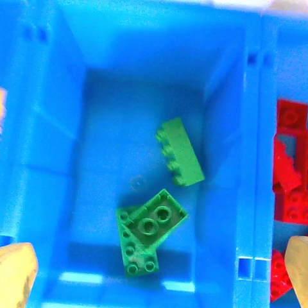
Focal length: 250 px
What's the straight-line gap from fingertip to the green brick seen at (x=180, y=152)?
0.148 m
